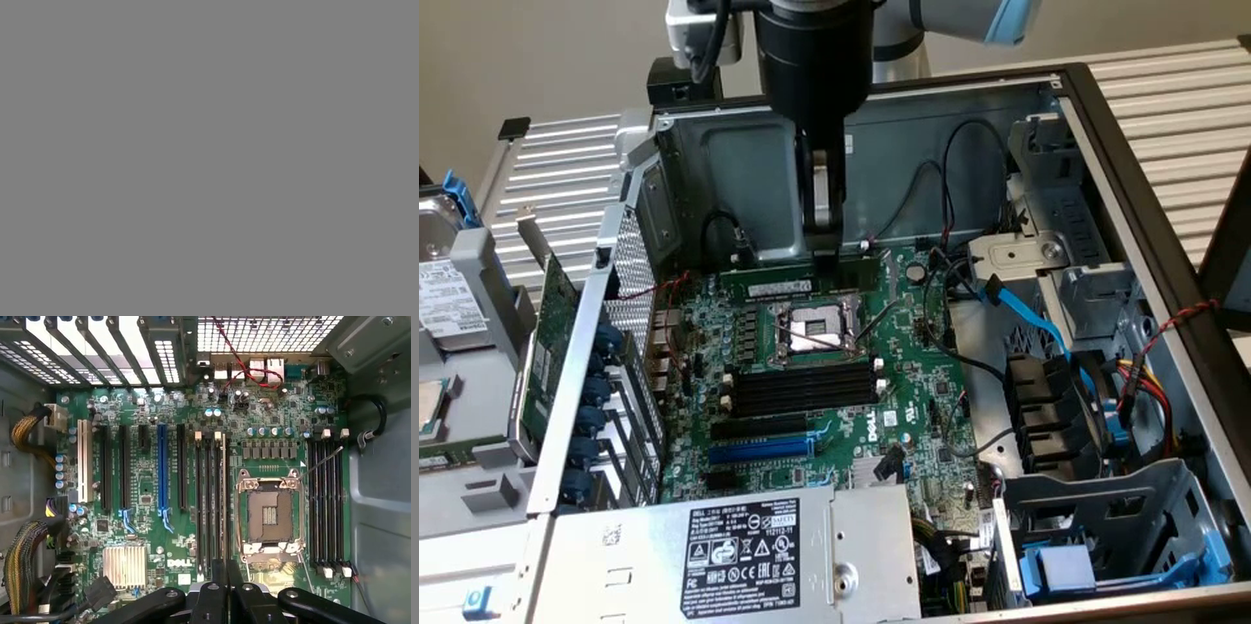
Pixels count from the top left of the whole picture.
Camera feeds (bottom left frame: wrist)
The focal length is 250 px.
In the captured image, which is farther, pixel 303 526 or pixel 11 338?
pixel 303 526

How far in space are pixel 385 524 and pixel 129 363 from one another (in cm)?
27.4

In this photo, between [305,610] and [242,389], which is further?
[242,389]

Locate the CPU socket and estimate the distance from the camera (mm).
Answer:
(270, 515), 278 mm

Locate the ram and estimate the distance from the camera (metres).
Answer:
(222,503), 0.276 metres

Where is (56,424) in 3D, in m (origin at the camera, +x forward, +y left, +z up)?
(0.253, 0.150, 0.049)

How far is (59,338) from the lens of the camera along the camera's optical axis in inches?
7.04

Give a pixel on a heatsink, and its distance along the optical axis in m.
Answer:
(125,566), 0.268 m

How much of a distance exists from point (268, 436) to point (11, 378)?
0.250m

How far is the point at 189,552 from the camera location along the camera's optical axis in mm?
276

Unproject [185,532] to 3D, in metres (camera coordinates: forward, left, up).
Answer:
(0.276, 0.021, -0.065)

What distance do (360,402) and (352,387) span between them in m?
0.023

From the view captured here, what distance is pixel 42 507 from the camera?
0.255 meters

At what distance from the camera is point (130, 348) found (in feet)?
0.637

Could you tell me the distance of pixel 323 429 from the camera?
0.906ft

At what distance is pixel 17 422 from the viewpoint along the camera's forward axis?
225 mm

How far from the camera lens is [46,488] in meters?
0.262

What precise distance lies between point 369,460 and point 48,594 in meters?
0.336

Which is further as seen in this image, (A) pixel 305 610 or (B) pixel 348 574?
(B) pixel 348 574

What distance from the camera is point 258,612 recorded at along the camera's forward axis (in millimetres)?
85
